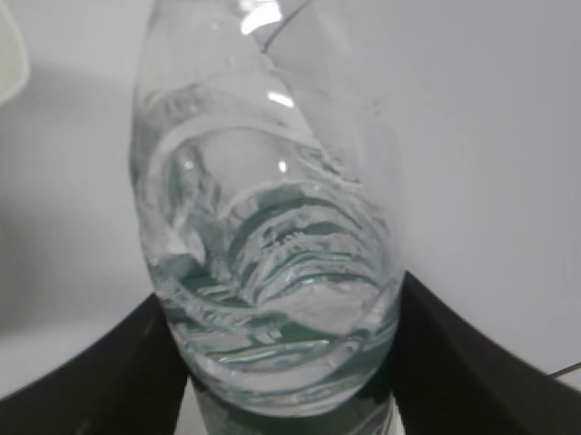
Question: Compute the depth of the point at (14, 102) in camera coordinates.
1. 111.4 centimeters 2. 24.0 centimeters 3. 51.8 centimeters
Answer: 2.

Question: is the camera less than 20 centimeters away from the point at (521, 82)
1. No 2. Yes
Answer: 1.

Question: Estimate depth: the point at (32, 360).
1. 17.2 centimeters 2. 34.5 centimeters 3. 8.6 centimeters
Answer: 1.

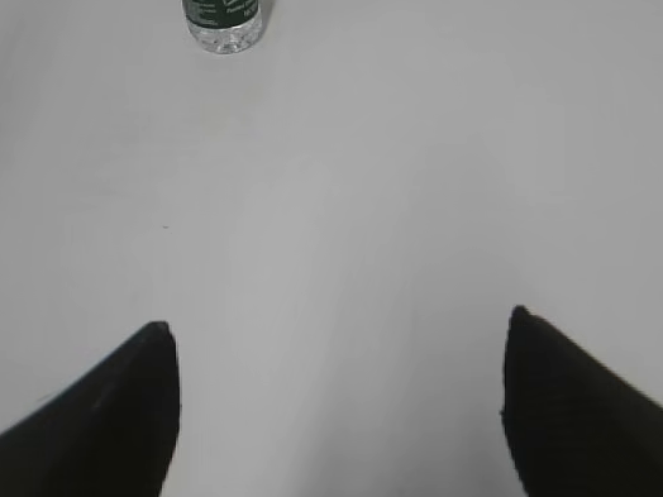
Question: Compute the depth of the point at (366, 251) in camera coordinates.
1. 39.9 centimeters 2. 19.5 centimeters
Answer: 1.

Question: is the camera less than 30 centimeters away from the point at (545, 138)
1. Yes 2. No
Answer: 2.

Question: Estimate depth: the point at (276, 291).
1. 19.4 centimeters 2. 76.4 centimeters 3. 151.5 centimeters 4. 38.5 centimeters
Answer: 4.

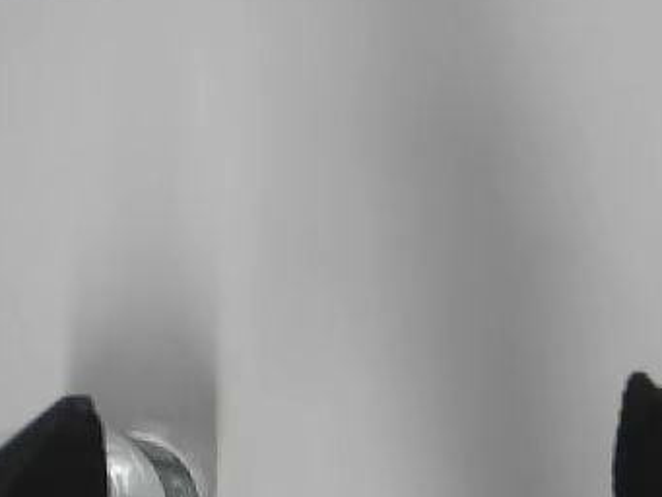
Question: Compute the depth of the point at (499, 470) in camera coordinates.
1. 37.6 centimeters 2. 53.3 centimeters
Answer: 1.

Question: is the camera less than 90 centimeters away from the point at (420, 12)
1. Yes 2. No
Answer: 1.

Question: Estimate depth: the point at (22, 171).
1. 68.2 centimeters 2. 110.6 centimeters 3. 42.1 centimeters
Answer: 3.

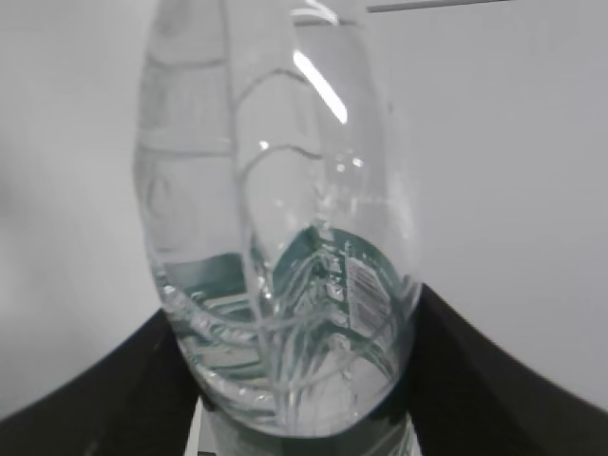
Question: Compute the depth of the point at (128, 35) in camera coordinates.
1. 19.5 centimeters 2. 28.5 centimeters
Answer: 2.

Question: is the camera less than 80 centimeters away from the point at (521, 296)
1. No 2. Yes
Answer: 2.

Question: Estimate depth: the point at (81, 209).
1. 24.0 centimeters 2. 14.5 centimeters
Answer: 1.

